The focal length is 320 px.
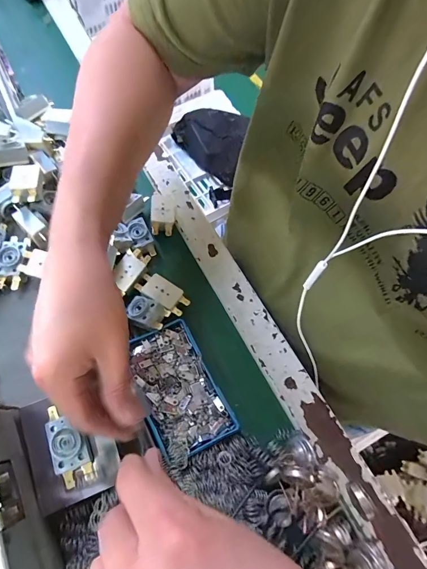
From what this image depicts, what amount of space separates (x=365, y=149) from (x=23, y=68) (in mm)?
524

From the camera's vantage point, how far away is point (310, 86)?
25.8 centimetres

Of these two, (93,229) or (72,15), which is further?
(72,15)

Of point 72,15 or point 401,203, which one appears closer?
point 401,203

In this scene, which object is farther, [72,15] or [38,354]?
[72,15]

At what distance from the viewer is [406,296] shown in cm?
25.6

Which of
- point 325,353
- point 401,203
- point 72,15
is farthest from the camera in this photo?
point 72,15

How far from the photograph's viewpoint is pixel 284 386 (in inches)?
12.98

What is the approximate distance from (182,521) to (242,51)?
31.4cm

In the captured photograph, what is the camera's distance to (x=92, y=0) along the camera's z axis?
967mm

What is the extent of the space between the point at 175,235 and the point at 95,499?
0.27 m

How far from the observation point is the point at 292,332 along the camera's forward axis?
36.8cm

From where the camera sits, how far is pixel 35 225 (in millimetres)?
306

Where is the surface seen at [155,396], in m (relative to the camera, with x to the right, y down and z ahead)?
(-0.056, 0.105, 0.291)

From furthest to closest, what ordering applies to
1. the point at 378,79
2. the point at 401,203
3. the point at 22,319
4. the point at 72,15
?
the point at 72,15, the point at 22,319, the point at 401,203, the point at 378,79

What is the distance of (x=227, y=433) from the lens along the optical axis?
28.6 cm

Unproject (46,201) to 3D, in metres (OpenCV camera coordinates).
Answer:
(-0.178, -0.086, 0.321)

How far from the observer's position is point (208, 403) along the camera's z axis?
0.972 ft

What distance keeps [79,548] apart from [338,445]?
23.4 centimetres

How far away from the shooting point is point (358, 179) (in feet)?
0.83

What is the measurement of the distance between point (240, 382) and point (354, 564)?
0.15 m

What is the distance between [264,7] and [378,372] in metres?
0.30

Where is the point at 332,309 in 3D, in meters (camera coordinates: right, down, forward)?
(0.115, 0.028, 0.351)
